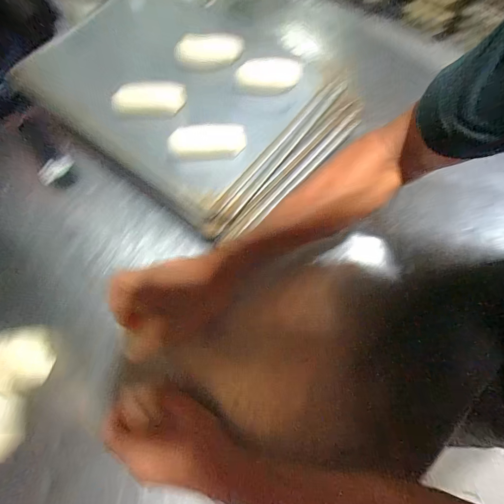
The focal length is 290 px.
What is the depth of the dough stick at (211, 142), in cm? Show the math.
Opposite edges: (167, 142), (246, 142)
Physical size: about 11.6 cm
Size in pixels = 246 - 167 = 79 px
Depth = focal length * physical size / size in pixels = 290 * 11.6 / 79 = 42.6 cm
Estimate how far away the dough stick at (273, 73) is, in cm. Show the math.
Opposite edges: (235, 71), (302, 74)
Physical size: about 10.6 cm
Size in pixels = sqrt((302 - 235)^2 + (74 - 71)^2) = 67 px
Depth = focal length * physical size / size in pixels = 290 * 10.6 / 67 = 45.9 cm
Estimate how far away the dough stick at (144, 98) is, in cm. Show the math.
Opposite edges: (111, 99), (186, 98)
Physical size: about 11.6 cm
Size in pixels = sqrt((186 - 111)^2 + (99 - 98)^2) = 75 px
Depth = focal length * physical size / size in pixels = 290 * 11.6 / 75 = 44.9 cm
